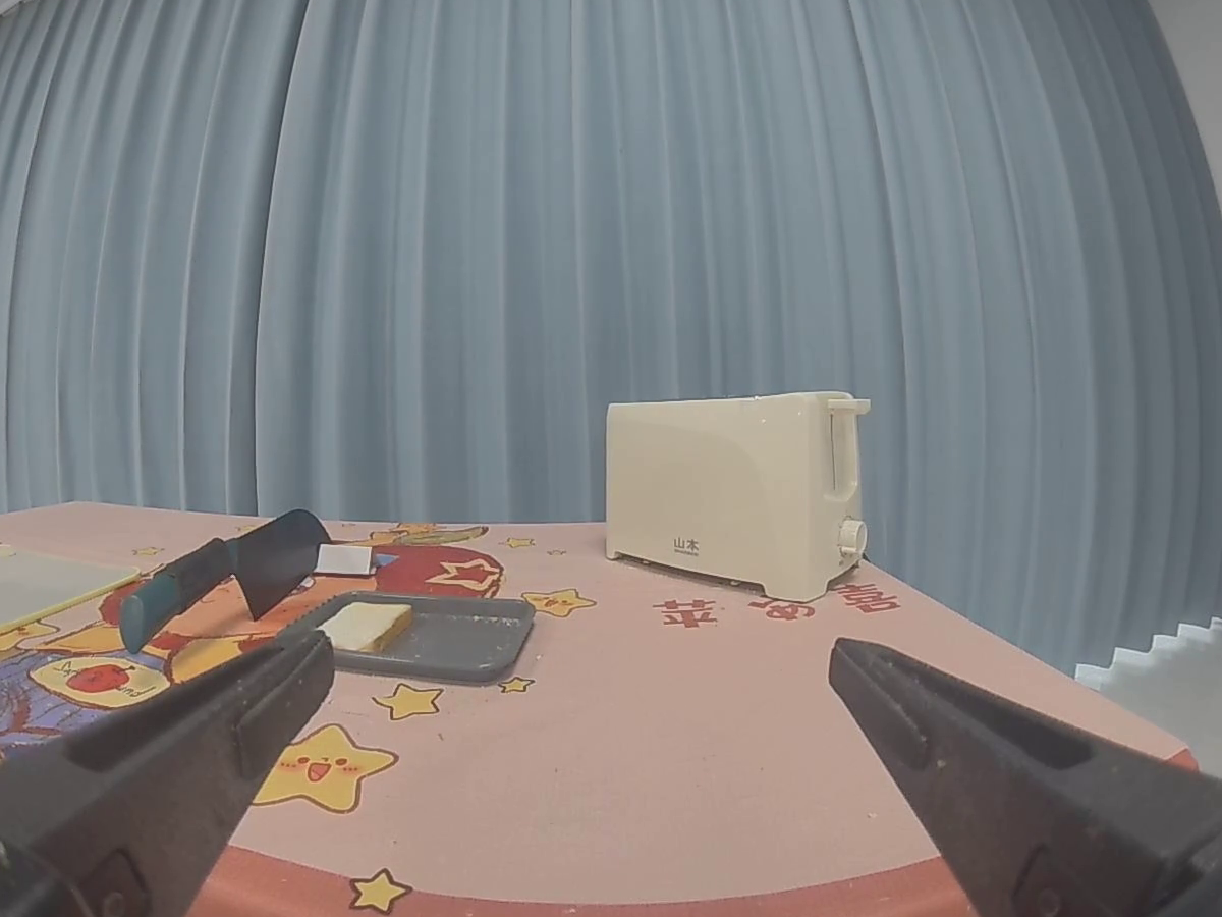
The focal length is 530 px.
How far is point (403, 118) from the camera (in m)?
1.289
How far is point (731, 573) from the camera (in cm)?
41.0
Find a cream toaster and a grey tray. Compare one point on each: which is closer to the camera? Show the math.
Cream toaster: pixel (732, 490), depth ≈ 41.3 cm
Grey tray: pixel (454, 642), depth ≈ 31.9 cm
Compare the depths: 31.9 < 41.3
Answer: grey tray
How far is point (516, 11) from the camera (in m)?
1.296
